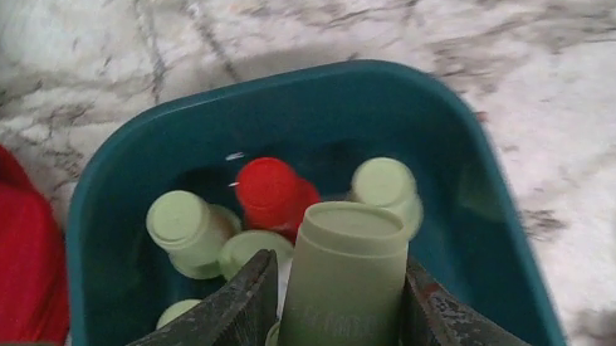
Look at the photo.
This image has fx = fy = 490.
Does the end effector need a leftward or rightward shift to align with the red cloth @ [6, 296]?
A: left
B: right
A
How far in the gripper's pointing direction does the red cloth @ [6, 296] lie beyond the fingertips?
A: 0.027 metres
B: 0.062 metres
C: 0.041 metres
A
